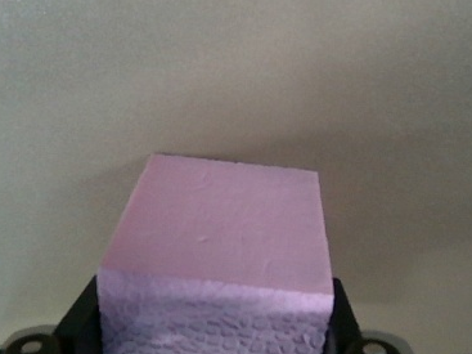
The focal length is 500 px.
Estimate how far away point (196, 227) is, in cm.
14.3
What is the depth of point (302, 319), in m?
0.128
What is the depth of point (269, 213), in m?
0.153
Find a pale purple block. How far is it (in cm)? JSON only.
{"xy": [215, 272], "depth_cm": 12.8}
